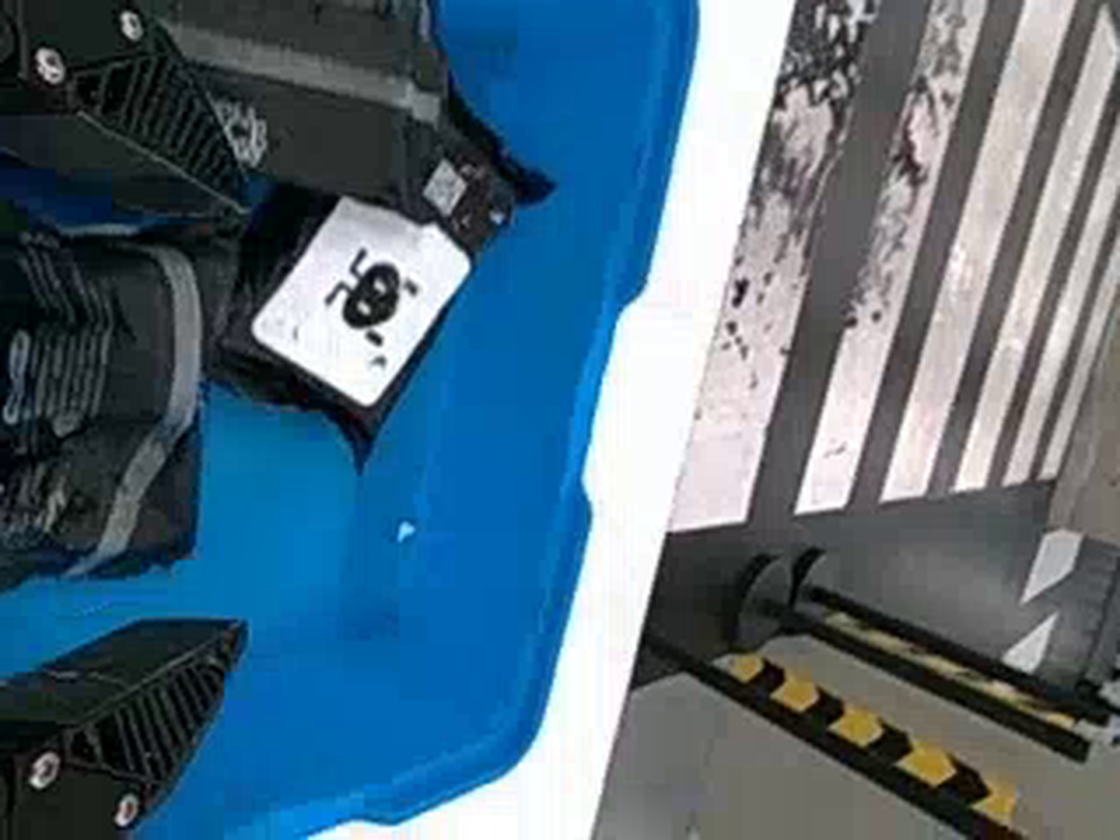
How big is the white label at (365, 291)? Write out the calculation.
Physical size ≈ 6.0 cm
Endpoints: (309, 372), (411, 226)
Size in the image = √((411 - 309)² + (372 - 226)²) = 178 px
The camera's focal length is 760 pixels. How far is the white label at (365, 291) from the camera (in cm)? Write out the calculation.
Distance = focal length × physical size / size in the image = 760 × 6.0 / 178 = 25.6 cm
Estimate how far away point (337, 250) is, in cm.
24.3
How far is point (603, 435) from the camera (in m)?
0.416
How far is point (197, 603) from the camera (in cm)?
28.1
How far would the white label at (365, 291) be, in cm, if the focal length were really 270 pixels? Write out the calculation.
Distance = focal length × physical size / size in the image = 270 × 6.0 / 178 = 9.1 cm
